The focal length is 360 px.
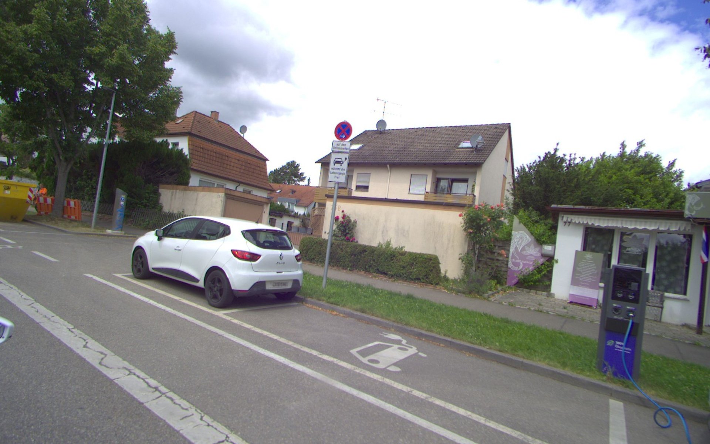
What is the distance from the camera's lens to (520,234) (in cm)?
1181

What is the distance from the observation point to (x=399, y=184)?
24714mm

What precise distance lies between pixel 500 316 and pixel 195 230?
20.5 feet

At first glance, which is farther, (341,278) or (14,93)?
(14,93)

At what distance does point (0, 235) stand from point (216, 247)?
993 cm

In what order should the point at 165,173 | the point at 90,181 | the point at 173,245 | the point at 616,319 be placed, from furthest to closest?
the point at 90,181, the point at 165,173, the point at 173,245, the point at 616,319

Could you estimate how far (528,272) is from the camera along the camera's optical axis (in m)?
11.4

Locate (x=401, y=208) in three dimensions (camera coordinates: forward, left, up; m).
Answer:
(12.87, -1.56, 0.79)

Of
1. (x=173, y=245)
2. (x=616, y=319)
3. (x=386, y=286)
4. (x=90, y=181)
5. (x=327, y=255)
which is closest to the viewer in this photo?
(x=616, y=319)

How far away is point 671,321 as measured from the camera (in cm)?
935

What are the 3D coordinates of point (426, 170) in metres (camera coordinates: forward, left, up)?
(23.76, -4.58, 3.85)

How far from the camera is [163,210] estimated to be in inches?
811

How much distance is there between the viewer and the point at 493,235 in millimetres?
12422

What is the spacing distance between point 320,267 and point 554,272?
7.33 meters

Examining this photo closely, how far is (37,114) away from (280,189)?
182ft

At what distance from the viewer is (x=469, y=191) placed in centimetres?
2297

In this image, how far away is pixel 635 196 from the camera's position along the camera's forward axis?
691 inches

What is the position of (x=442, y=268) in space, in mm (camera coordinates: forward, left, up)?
(11865, -2795, -1132)

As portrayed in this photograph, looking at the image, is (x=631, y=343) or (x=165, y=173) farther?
(x=165, y=173)

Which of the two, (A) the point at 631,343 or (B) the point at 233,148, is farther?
(B) the point at 233,148

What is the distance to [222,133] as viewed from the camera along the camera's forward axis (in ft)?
106

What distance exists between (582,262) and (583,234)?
101cm

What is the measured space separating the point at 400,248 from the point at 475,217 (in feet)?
9.66
